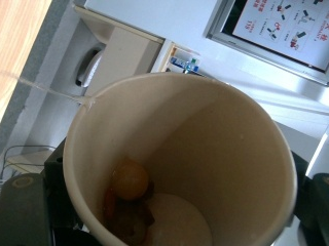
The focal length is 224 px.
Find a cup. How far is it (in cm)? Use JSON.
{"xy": [216, 133], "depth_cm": 10.5}
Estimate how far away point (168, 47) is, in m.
1.443
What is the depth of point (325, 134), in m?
1.882
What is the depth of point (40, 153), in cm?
186.5
